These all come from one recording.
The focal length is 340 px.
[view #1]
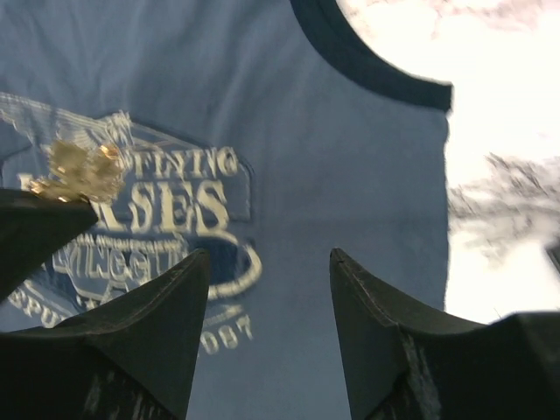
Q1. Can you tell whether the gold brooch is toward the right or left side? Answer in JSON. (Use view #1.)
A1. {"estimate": "left"}

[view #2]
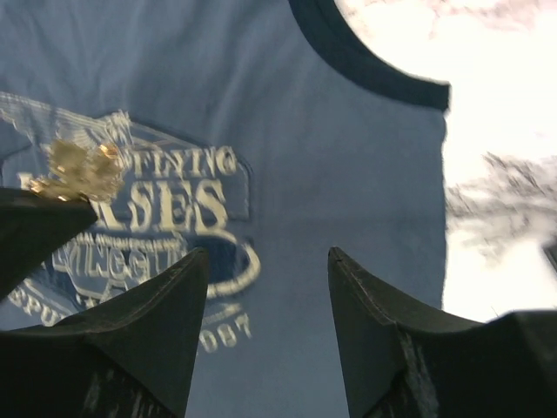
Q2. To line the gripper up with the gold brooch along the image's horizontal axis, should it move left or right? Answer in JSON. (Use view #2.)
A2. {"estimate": "left"}

